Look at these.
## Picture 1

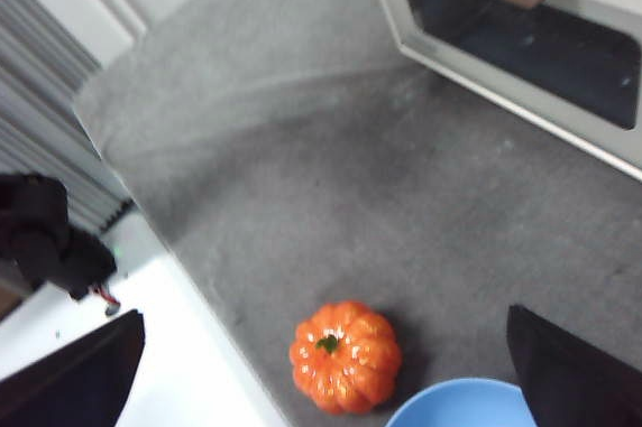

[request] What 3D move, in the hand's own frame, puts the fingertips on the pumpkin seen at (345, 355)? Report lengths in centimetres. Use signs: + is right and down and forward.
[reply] +1, +16, +19
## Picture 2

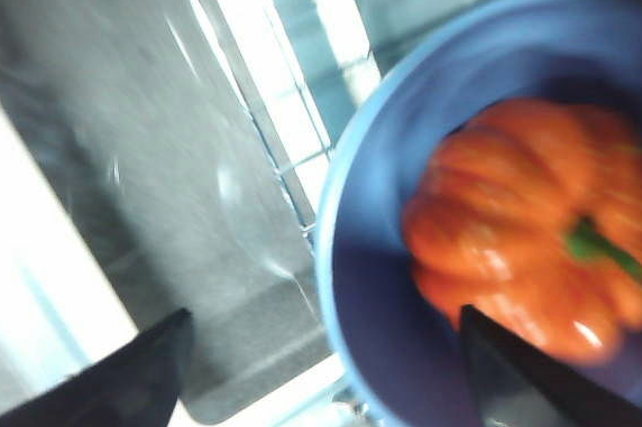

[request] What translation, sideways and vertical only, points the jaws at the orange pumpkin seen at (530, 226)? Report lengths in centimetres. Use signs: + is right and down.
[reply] +7, +0
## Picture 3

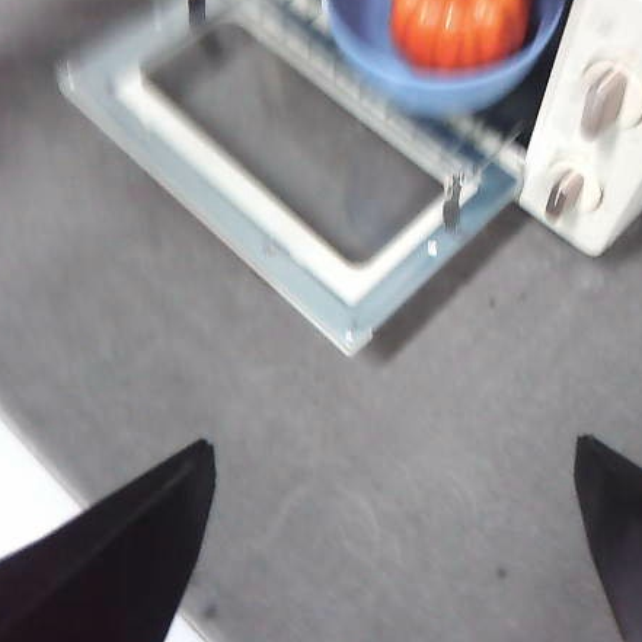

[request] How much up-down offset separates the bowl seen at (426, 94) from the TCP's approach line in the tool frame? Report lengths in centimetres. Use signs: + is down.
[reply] -5
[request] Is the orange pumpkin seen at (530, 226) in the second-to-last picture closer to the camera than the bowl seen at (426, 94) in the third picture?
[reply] Yep.
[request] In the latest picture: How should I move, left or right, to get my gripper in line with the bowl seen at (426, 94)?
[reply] right
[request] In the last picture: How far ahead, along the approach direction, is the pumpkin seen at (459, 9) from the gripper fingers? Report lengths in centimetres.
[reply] 28
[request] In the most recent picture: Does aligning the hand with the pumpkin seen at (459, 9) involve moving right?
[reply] Yep.
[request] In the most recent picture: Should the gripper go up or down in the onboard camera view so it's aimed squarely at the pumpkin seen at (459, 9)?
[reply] up
